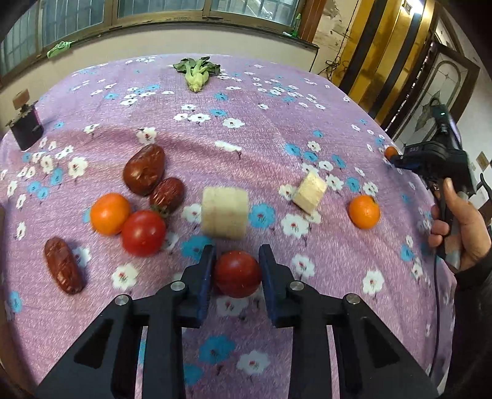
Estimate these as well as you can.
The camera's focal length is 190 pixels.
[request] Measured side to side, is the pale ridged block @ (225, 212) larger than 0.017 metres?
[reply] yes
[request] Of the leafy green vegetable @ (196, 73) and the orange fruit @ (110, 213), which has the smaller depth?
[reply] the orange fruit
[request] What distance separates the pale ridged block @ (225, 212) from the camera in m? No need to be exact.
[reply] 0.12 metres
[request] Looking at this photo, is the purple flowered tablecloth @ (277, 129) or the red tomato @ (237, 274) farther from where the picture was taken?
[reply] the purple flowered tablecloth
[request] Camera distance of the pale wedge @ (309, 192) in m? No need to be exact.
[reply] 0.15 metres
